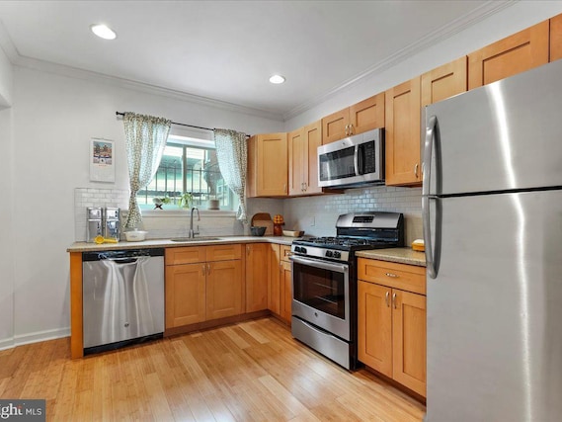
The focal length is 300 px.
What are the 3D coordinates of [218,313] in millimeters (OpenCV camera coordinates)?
(-669, 1115, 3275)

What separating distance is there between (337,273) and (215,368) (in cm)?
122

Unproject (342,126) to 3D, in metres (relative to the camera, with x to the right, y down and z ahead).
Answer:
(0.60, -0.82, 2.91)

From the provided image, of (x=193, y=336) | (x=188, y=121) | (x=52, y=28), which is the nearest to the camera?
(x=52, y=28)

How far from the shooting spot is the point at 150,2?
211 centimetres

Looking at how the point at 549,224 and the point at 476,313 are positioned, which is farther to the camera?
the point at 476,313

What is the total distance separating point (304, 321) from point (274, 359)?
44 cm

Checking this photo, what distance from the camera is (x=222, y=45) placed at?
262 centimetres

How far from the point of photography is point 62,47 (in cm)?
274

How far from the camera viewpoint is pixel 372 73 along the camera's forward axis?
3002 mm

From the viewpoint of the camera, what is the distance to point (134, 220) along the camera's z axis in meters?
3.34

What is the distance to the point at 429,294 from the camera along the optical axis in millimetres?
1591

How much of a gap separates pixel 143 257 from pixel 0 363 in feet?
4.31

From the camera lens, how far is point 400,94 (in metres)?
2.33

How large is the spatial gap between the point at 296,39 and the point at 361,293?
213 cm

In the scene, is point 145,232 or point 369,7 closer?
point 369,7

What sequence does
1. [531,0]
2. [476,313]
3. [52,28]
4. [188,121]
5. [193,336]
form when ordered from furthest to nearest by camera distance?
[188,121] → [193,336] → [52,28] → [531,0] → [476,313]

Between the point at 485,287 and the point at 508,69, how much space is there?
1279 mm

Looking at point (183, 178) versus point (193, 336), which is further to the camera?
point (183, 178)

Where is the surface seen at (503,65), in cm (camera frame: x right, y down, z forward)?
(131, -85, 170)

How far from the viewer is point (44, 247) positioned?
3.02 metres

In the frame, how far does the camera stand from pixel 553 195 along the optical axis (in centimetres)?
112

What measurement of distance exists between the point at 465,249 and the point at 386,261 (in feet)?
2.17
